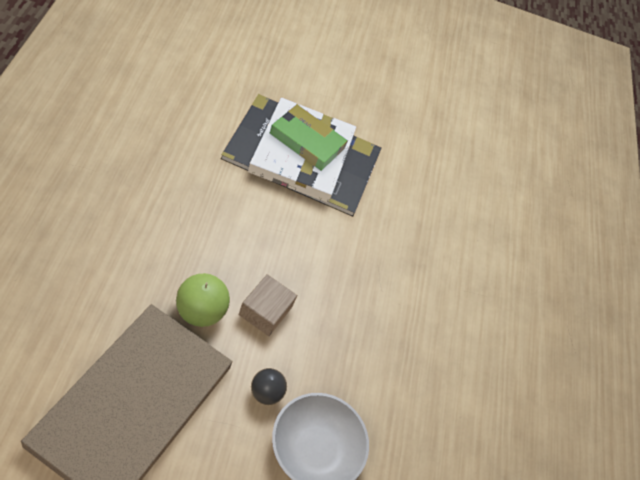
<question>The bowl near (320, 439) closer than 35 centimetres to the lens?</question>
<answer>nope</answer>
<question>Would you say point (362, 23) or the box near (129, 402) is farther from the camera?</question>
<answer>point (362, 23)</answer>
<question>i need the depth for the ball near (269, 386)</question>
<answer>82.2 centimetres</answer>
